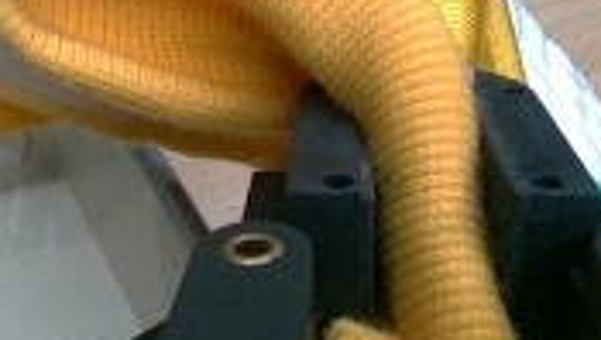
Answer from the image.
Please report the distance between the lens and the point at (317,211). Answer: The distance from the camera to the point at (317,211) is 7.7 centimeters.
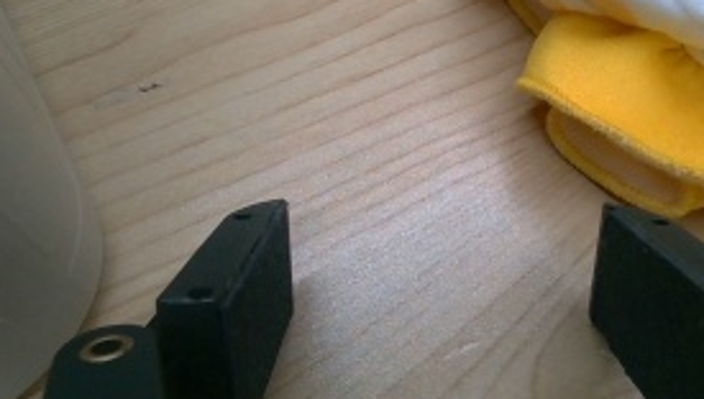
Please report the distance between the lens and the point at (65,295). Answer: The distance from the camera to the point at (65,295) is 9.9 centimeters.
